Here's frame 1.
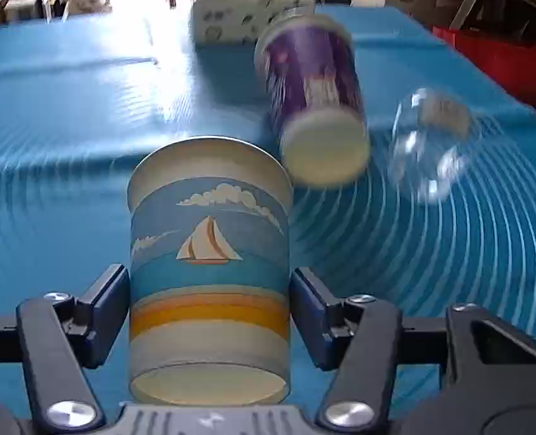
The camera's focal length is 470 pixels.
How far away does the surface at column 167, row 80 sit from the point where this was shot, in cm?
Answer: Seen from the camera, the surface at column 167, row 80 lies at a depth of 40.8 cm.
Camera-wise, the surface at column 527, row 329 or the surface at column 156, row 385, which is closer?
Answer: Weighing the surface at column 527, row 329 against the surface at column 156, row 385 for camera distance, the nearer is the surface at column 156, row 385.
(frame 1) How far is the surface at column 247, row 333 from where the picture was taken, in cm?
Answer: Along the camera's viewing axis, the surface at column 247, row 333 is 12.2 cm out.
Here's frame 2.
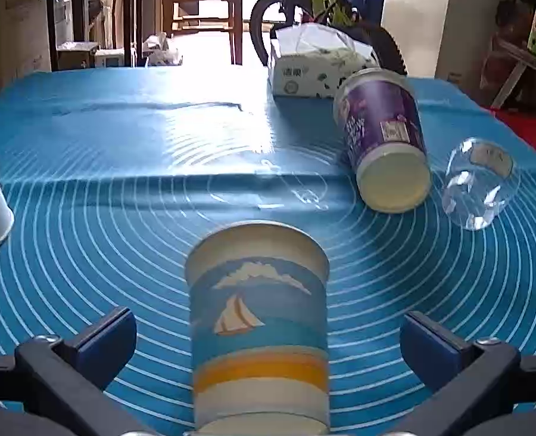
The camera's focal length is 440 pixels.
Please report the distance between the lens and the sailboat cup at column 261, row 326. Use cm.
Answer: The estimated depth of the sailboat cup at column 261, row 326 from the camera is 15.3 cm.
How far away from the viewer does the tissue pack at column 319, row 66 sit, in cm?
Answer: In this image, the depth of the tissue pack at column 319, row 66 is roughly 51.1 cm.
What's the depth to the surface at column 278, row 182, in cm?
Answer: The surface at column 278, row 182 sits 35.8 cm from the camera.
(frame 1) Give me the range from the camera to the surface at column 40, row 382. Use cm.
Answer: Looking through the camera, the surface at column 40, row 382 is about 6.7 cm away.
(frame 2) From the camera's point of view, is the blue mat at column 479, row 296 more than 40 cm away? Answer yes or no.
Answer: No
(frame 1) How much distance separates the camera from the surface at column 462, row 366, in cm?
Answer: The surface at column 462, row 366 lies at roughly 7.6 cm from the camera.
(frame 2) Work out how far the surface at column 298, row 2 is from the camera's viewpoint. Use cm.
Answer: The estimated depth of the surface at column 298, row 2 from the camera is 147.3 cm.
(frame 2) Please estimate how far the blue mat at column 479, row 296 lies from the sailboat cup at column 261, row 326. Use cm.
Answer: Taking depth into account, the blue mat at column 479, row 296 and the sailboat cup at column 261, row 326 are 17.6 cm apart.
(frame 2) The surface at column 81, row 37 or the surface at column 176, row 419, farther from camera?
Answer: Of the surface at column 81, row 37 and the surface at column 176, row 419, the one with the larger depth is the surface at column 81, row 37.
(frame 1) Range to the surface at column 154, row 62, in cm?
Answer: In camera coordinates, the surface at column 154, row 62 has a depth of 43.8 cm.
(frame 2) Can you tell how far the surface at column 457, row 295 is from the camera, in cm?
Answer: By my estimate, the surface at column 457, row 295 is 26.1 cm from the camera.
